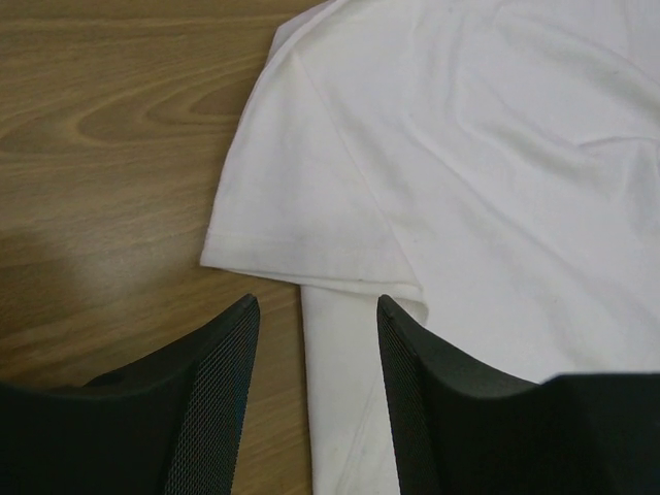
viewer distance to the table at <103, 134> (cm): 20.9
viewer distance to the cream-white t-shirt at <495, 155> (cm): 29.2
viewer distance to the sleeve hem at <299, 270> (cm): 23.9
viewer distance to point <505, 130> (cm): 29.6
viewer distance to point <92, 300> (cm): 20.4
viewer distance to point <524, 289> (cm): 29.6
